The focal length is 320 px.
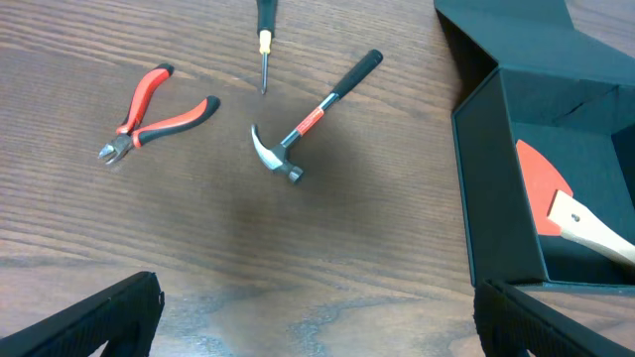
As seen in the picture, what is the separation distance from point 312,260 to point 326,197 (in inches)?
2.26

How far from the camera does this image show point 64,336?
0.200 feet

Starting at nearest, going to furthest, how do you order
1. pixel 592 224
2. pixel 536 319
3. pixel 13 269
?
1. pixel 536 319
2. pixel 13 269
3. pixel 592 224

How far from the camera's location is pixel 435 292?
0.911 ft

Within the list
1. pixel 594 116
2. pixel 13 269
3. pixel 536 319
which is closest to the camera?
pixel 536 319

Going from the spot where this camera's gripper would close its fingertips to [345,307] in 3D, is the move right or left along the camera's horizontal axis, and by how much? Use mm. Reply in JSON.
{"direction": "right", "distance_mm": 22}

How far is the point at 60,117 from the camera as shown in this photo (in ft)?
0.932

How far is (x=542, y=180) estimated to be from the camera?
0.329 m

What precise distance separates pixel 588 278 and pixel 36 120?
52.5 cm

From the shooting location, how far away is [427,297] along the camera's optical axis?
0.902 feet

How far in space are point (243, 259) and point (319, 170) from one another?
10.4 centimetres

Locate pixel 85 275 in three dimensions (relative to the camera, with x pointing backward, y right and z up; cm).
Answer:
(-24.3, -17.9, -7.3)

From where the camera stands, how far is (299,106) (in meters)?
0.324

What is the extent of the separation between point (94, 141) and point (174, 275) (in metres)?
0.140

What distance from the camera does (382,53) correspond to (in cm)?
36.6

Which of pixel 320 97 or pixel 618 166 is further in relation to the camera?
pixel 618 166

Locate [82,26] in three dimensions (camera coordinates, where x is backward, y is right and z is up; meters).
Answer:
(-0.321, -0.239, 0.154)

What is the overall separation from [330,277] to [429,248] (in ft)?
0.309

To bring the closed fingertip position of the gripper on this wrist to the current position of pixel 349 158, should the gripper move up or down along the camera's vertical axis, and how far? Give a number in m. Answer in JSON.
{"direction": "up", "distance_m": 0.054}

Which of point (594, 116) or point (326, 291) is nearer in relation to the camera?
point (326, 291)

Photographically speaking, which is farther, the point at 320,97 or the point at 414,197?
the point at 320,97

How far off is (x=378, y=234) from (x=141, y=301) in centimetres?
22.7

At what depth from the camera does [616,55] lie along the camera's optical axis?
1.154ft

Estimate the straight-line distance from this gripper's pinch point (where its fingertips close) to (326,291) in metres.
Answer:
0.180

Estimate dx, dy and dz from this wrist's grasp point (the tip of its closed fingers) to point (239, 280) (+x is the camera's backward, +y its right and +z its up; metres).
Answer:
(-0.163, -0.064, -0.047)

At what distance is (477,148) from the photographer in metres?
0.296

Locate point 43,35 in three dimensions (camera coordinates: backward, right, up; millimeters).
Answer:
(-311, -270, 140)
